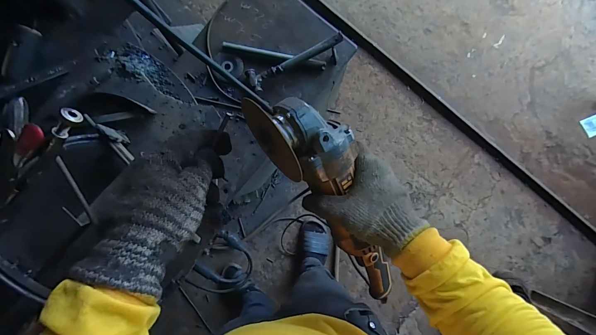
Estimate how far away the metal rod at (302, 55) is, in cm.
67.8
